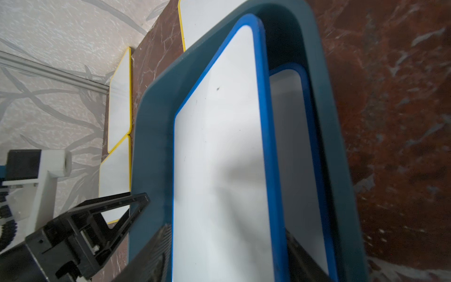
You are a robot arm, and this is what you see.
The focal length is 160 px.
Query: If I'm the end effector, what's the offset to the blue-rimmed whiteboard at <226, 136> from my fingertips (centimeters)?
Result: 0 centimetres right, 4 centimetres up, 5 centimetres forward
